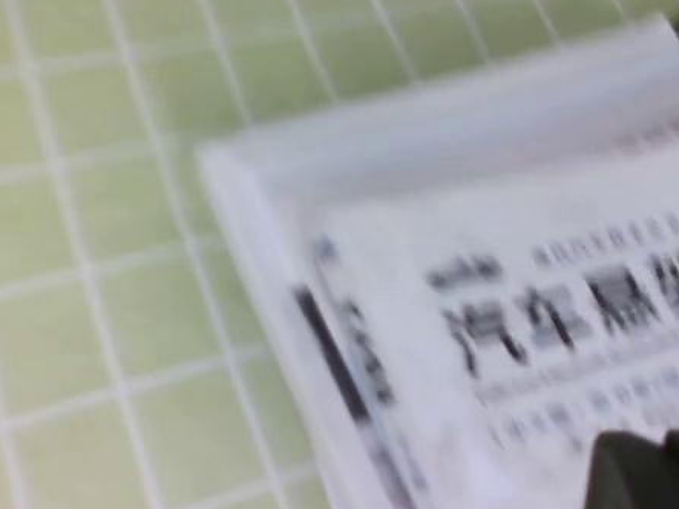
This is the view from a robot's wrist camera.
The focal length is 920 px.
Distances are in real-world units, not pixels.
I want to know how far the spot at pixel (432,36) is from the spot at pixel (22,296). Estimated: 0.214 m.
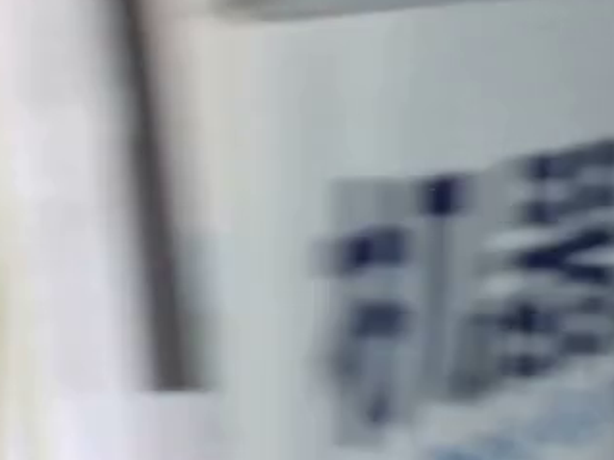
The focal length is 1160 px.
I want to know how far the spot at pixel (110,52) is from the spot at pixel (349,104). Estimated: 0.029 m.
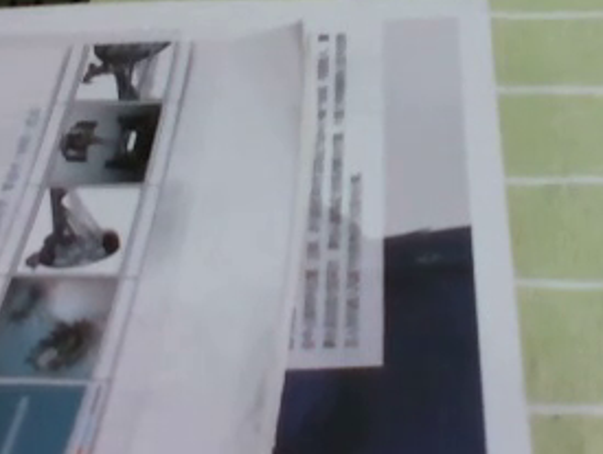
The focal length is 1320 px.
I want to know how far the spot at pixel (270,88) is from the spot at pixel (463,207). Estimated: 0.053 m.
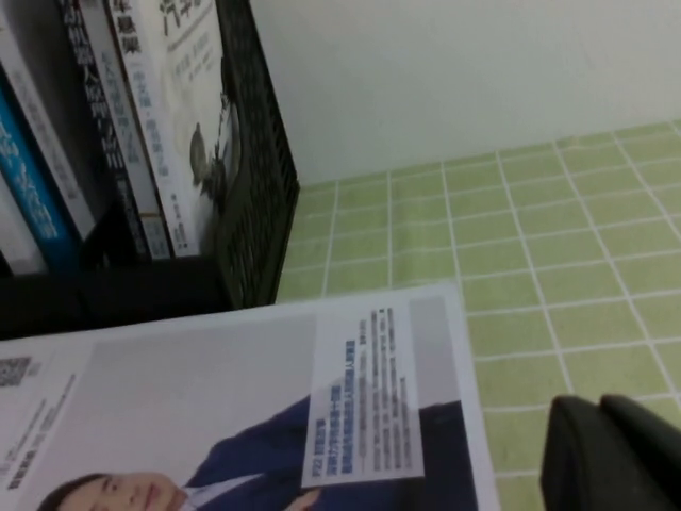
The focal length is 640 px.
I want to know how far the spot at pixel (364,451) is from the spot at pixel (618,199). Estimated: 0.309 m.
